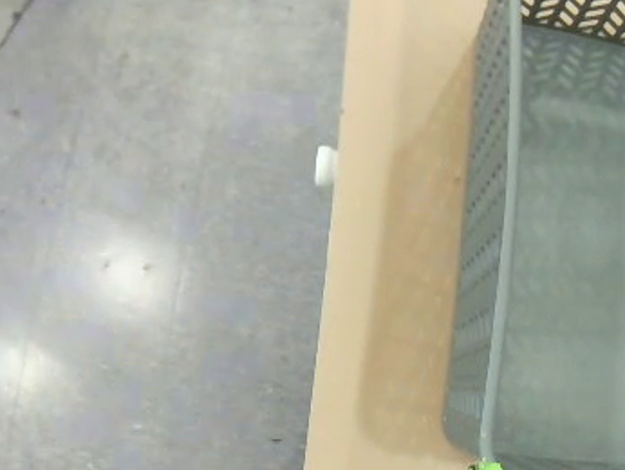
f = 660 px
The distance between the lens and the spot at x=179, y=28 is 1.39 m.
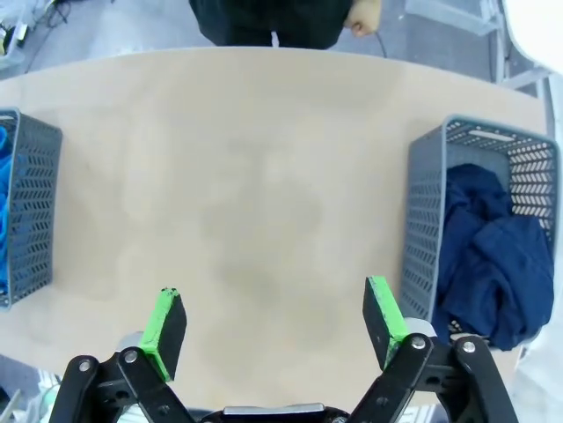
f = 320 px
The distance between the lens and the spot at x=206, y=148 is 0.45 m.
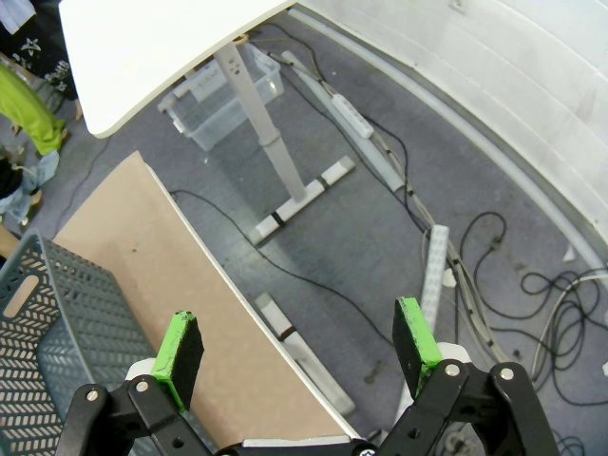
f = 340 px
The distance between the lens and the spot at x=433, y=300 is 1.12 m.
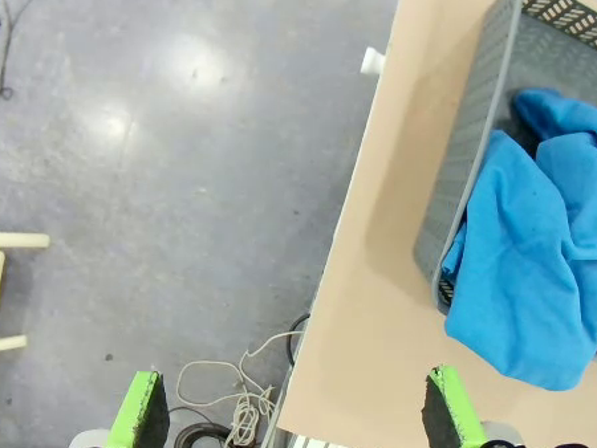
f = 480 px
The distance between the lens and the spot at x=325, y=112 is 1.28 m.
